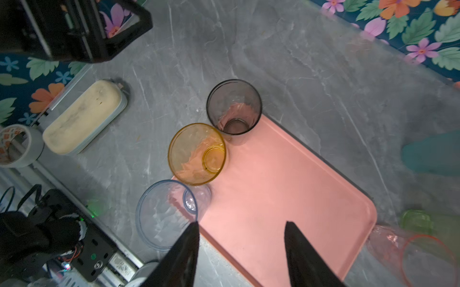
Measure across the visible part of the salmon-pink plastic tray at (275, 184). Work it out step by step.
Physical size ≈ 27.3 cm
Opposite edges: (238, 270), (324, 162)
Size in pixels = √((324 − 238)² + (270 − 162)²) = 138 px
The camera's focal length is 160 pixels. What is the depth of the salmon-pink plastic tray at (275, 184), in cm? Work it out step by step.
Depth = focal length × physical size / size in pixels = 160 × 27.3 / 138 = 31.7 cm
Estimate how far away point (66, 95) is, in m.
0.404
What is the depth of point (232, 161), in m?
0.361
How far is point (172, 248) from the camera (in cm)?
7.8
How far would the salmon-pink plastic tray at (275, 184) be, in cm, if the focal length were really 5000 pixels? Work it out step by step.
Depth = focal length × physical size / size in pixels = 5000 × 27.3 / 138 = 989.1 cm
